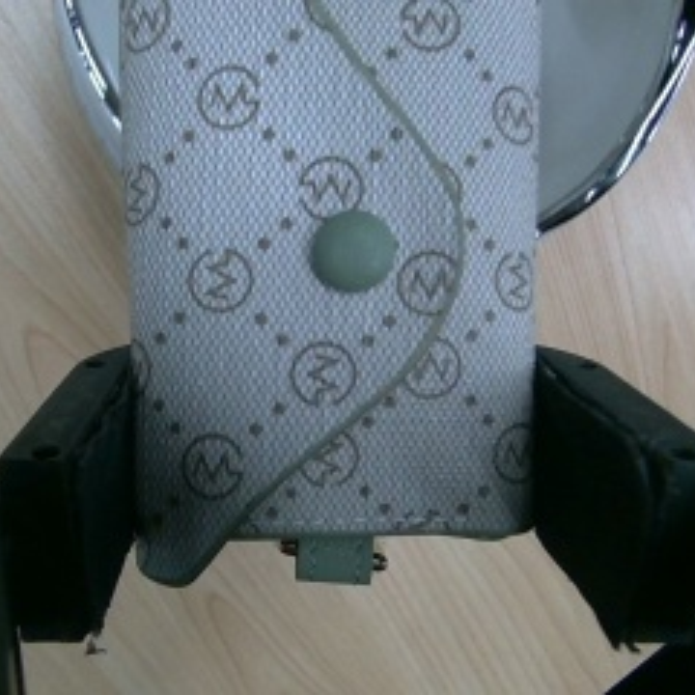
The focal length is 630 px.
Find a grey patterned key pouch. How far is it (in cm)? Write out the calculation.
Pixel: (328, 117)
Edge pixels: (134, 292), (531, 292)
Size in pixels = 531 - 134 = 397 px
Physical size ~ 5.2 cm
Distance from the camera = focal length * physical size / size in pixels = 630 * 5.2 / 397 = 8.3 cm
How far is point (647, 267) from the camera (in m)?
0.269
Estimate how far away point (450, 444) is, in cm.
8.2
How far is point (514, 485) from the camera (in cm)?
8.4
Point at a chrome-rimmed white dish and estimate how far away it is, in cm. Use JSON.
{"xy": [621, 44], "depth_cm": 13.1}
